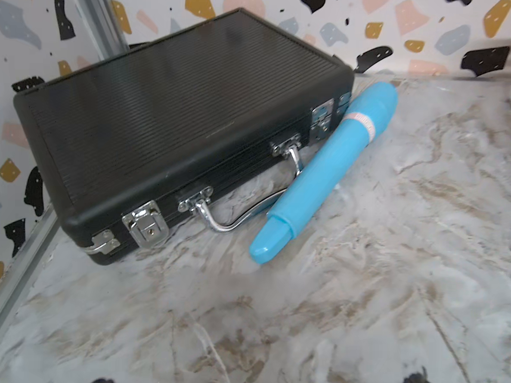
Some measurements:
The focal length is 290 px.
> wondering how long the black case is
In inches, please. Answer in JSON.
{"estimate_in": 11.2}
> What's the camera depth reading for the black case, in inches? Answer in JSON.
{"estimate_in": 10.2}
